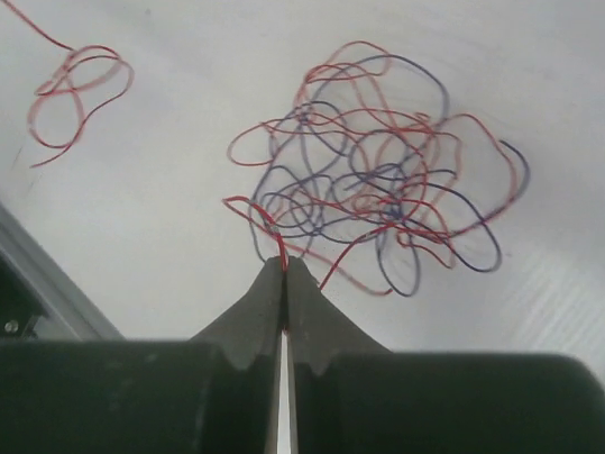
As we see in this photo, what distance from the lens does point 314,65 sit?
355 mm

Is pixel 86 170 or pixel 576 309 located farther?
pixel 86 170

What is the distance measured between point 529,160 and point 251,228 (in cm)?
21.4

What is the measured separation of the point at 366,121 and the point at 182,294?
0.222 metres

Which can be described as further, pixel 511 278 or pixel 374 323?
pixel 374 323

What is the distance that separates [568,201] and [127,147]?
37.7 cm

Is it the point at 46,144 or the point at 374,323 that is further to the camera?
the point at 46,144

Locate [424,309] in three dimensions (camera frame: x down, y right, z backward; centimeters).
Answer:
(5.9, 8.8, -32.1)

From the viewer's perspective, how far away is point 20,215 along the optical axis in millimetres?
483

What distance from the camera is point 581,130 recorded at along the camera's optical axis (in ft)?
0.945

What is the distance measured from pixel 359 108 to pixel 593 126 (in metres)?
0.156

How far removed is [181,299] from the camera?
0.398m

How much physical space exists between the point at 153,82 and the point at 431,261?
30.3cm

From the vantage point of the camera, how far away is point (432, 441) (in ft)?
0.100

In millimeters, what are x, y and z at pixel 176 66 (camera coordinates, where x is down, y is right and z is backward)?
(-151, -118, -403)

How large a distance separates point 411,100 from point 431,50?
0.039m

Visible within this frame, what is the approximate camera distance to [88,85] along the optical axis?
44.4cm

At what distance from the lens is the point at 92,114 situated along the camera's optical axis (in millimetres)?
442

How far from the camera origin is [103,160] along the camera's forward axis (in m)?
0.435

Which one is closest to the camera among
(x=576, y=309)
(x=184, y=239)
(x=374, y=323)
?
(x=576, y=309)

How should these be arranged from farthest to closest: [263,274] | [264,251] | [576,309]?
[264,251] → [576,309] → [263,274]

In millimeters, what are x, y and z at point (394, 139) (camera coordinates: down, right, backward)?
(-66, 69, -331)

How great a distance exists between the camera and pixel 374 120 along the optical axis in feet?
1.105
